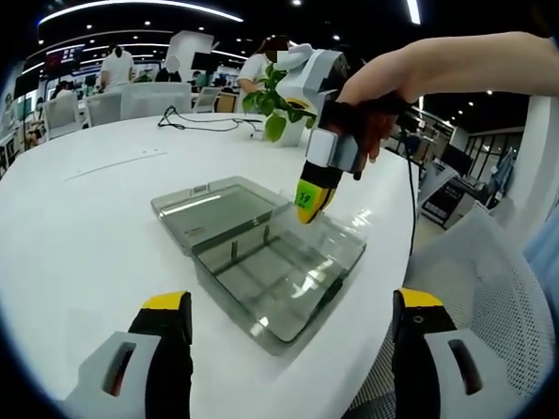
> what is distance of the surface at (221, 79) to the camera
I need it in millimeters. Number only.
4176
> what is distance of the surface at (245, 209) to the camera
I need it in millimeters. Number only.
268
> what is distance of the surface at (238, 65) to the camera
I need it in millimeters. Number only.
4410
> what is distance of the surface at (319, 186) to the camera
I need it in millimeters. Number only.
180
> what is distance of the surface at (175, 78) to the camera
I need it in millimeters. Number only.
2784
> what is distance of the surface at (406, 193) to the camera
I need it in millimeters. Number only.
601
